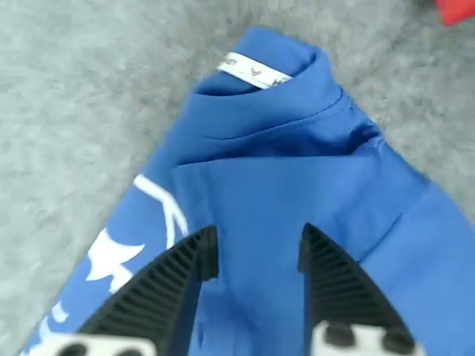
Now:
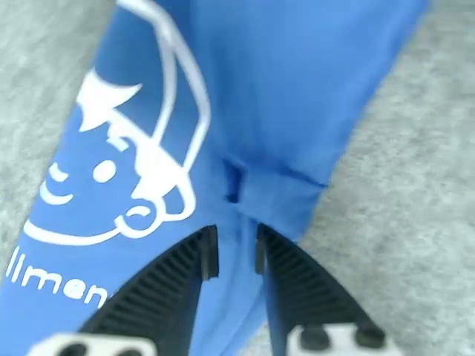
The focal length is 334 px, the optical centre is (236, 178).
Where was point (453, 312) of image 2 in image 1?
out of view
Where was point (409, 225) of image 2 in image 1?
out of view
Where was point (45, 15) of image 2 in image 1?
[80, 173]
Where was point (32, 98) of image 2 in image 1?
[55, 238]
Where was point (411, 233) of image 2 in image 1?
out of view
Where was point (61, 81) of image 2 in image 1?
[83, 227]
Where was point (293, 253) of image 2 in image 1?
on the gripper
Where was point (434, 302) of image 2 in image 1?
out of view
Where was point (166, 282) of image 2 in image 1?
on the gripper
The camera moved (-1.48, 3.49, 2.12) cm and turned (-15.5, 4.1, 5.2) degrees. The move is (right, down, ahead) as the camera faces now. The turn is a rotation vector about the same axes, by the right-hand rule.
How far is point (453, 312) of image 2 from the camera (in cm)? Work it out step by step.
Match in image 1: out of view, so can't triangulate
Depth ≈ 20.1 cm
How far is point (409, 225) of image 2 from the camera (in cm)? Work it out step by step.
Match in image 1: out of view, so can't triangulate
Depth ≈ 18.7 cm
